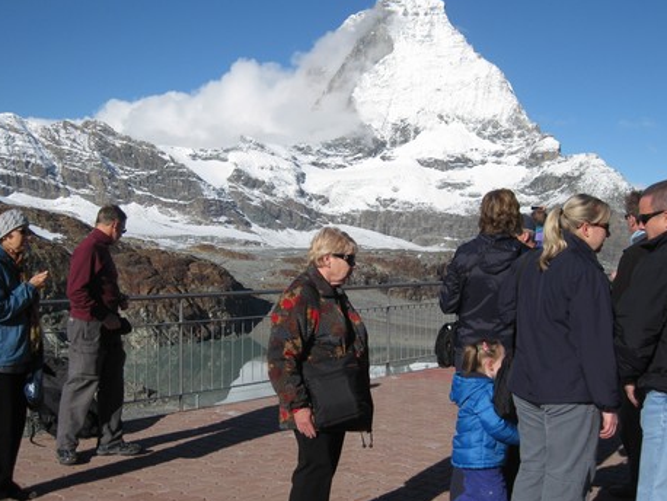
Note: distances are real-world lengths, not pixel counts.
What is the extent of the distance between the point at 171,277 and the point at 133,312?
838cm

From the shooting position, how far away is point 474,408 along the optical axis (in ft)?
14.4

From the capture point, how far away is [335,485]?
5.87 metres

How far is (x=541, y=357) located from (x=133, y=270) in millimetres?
27225

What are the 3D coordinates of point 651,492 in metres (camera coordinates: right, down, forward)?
(1.46, 1.12, 3.62)

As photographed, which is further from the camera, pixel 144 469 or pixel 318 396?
pixel 144 469

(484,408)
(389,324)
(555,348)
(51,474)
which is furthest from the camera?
(389,324)

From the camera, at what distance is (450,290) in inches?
189

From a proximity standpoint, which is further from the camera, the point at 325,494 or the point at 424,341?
the point at 424,341

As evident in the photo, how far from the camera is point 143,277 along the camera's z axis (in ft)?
95.7

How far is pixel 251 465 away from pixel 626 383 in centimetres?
357

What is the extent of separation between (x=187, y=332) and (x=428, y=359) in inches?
161

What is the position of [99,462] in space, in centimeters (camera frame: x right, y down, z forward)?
(-189, 171, 631)

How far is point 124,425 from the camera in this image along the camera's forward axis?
7701 millimetres

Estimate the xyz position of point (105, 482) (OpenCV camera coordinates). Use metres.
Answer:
(-1.69, 1.73, 5.80)

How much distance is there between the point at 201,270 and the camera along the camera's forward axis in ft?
107

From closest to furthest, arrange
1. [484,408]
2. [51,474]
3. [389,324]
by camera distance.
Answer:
1. [484,408]
2. [51,474]
3. [389,324]

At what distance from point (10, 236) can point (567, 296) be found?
3.45 metres

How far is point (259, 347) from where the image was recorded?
1181 cm

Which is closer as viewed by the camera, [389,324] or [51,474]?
[51,474]

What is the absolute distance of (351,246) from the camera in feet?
13.8

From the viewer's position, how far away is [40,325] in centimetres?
531

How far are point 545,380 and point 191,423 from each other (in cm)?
502
